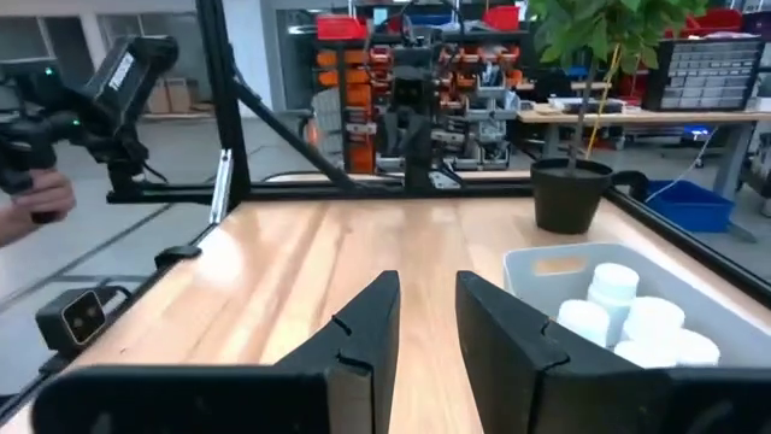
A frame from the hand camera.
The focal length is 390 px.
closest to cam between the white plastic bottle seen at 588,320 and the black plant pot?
the white plastic bottle
